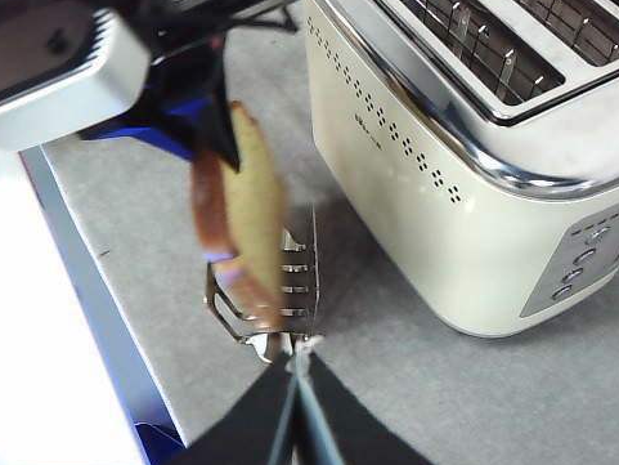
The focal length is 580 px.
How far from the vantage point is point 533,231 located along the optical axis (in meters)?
0.284

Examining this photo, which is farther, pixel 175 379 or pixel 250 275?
pixel 175 379

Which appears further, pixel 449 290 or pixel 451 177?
pixel 449 290

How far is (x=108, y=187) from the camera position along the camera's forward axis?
0.502 metres

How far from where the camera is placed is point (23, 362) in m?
0.414

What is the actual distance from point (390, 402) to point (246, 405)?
0.306 metres

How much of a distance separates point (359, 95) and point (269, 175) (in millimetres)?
75

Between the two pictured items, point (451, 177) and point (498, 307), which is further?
point (498, 307)

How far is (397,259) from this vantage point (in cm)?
41.9

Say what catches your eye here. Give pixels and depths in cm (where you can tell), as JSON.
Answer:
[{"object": "blue strip", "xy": [103, 294]}, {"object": "toaster", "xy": [462, 202], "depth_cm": 29.7}, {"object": "rack", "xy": [295, 273], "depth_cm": 44.6}]

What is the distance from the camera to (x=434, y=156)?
11.77 inches

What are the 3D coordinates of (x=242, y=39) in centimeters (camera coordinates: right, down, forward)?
(-6.8, -19.7, 60.0)

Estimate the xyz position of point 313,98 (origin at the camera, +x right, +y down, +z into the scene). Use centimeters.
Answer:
(0.3, -10.2, 44.6)

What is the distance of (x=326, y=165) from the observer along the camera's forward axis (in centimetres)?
50.2

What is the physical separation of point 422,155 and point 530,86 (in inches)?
2.62

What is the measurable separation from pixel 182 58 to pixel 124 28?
70 mm

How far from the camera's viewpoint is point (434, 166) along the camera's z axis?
304 millimetres

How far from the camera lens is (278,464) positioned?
0.092m
